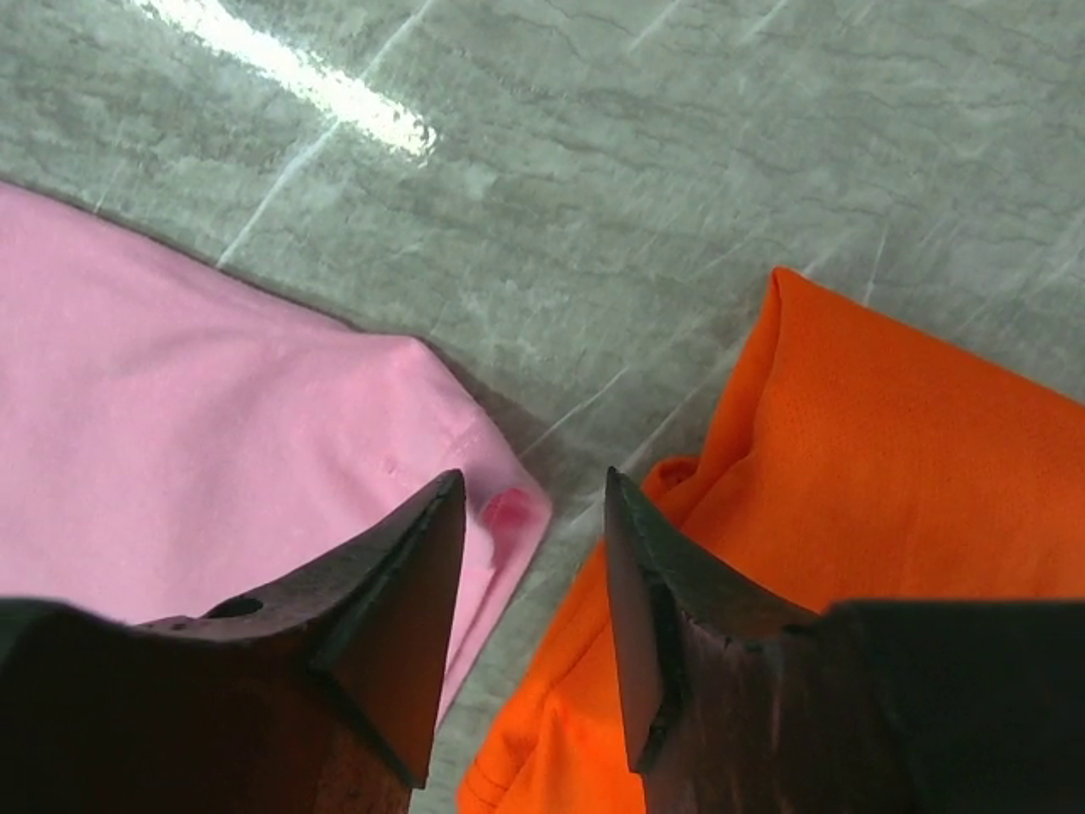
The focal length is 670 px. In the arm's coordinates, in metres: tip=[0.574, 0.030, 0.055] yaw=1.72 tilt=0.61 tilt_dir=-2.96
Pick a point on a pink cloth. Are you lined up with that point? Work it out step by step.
Pink cloth: at (205, 433)
Where the gripper would land if lowered straight down: (541, 437)
Offset right in the picture ≈ -0.093 m
Offset up in the picture ≈ 0.002 m
Picture right, in the arm's axes = (cos(yaw), sin(yaw)) = (cos(1.72), sin(1.72)) = (-0.149, 0.989)
Picture up, in the arm's axes = (-sin(yaw), cos(yaw)) = (-0.989, -0.149)
Move = offset right × picture right + offset up × picture up = -0.093 × (-0.149, 0.989) + 0.002 × (-0.989, -0.149) = (0.012, -0.092) m
New position = tip + move = (0.574, 0.030) + (0.012, -0.092) = (0.586, -0.062) m
Length of the move = √(0.012² + (-0.092)²) = 0.093 m
Lined up (within 0.02 m)? 0.093 ≥ 0.02, so no
